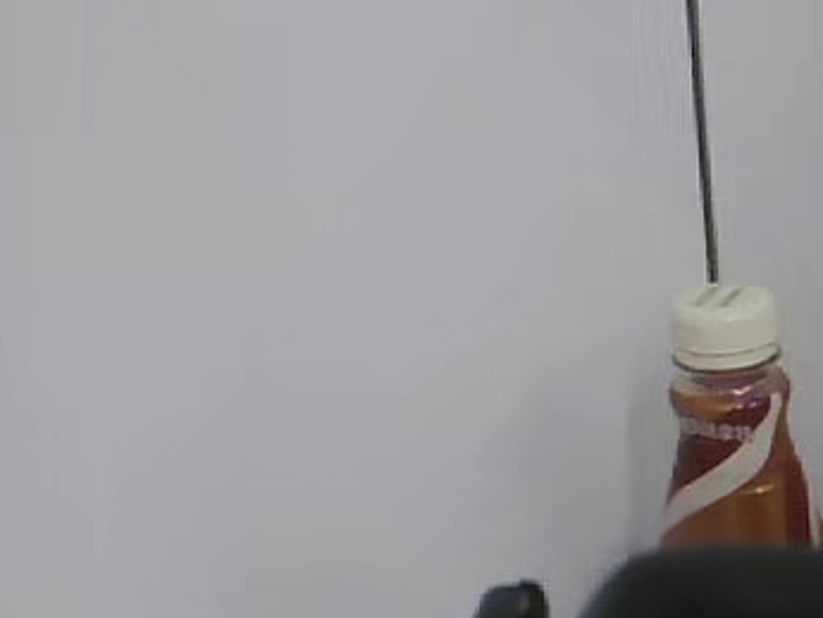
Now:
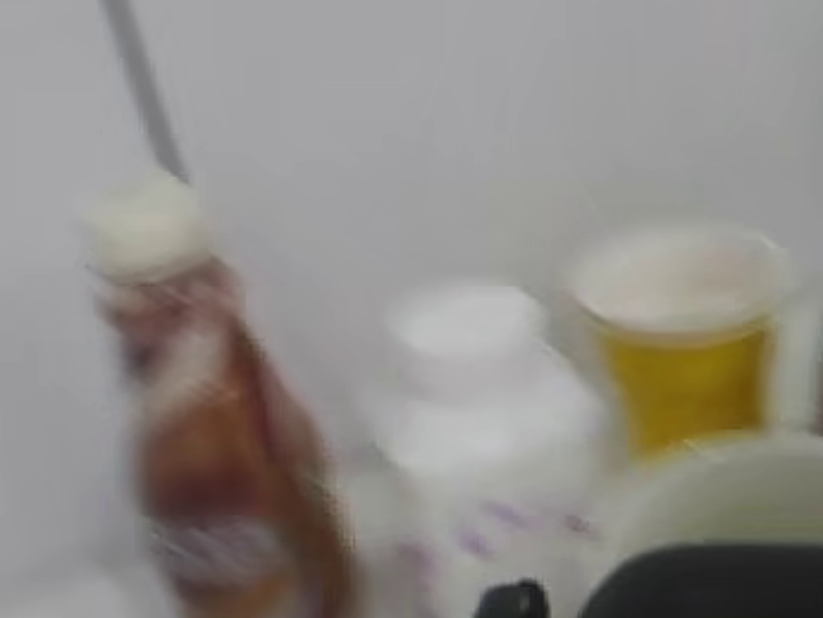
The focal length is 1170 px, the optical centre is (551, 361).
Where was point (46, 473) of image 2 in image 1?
[542, 526]
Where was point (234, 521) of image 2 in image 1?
hidden
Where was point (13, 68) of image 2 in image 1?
[602, 164]
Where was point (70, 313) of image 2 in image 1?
[596, 386]
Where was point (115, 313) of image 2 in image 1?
[678, 395]
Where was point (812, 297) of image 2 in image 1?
out of view
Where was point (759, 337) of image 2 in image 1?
out of view
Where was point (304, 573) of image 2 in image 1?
out of view
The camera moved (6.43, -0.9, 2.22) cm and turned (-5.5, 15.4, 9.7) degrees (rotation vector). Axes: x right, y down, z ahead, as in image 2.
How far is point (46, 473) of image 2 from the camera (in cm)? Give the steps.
Match in image 1: (542, 526)
Lens distortion: small
Without the rotation = (542, 526) rotated by (5.5, -15.4, -9.7) degrees = (242, 443)
Shift in x = 242 - 46 = 196 px
Pixels from centre = 242 - 551 = -309 px
Depth = (focal length · move right - pixels from centre · move ahead) / shift = (1170 · 6.43 - (-309) · 2.22) / 196 = (7523.1 - (-685.98)) / 196 = 8209.08 / 196 = 41.9 cm
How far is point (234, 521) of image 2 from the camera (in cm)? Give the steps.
Match in image 1: hidden, so can't triangulate
Depth by eye ≈ 35.0 cm
